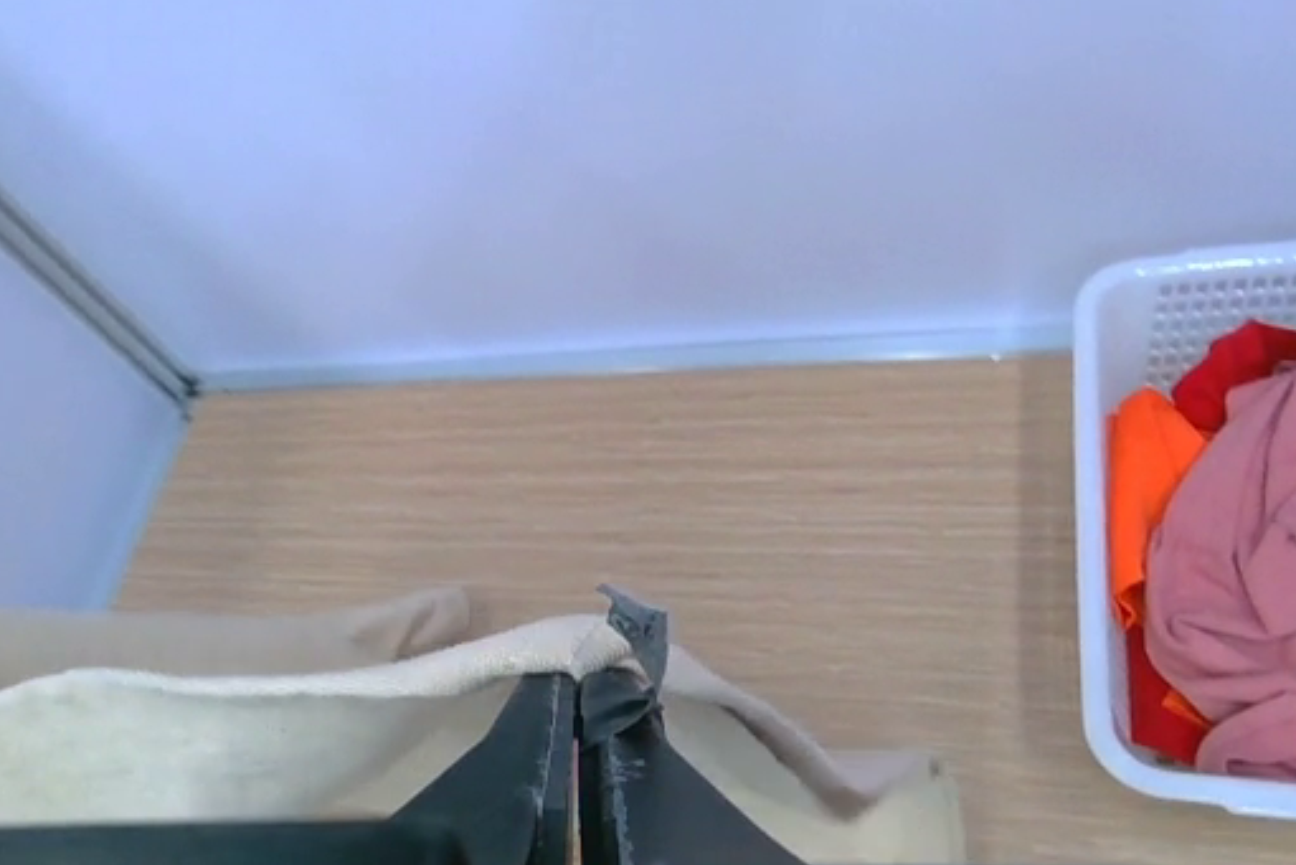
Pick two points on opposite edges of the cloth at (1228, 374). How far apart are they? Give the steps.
True span ≈ 8.2 cm
Edges: (1182, 415), (1284, 328)
Apparent span = √((1284 - 1182)² + (415 - 328)²) = 134 px
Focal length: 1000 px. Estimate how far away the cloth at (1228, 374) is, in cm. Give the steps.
Distance from the camera = focal length · true span / apparent span = 1000 · 8.2 / 134 = 61.2 cm
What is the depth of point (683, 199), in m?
0.716
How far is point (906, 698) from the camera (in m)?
0.647
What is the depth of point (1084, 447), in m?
0.577
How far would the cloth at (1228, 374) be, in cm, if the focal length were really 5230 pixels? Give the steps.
Distance from the camera = focal length · true span / apparent span = 5230 · 8.2 / 134 = 320.0 cm
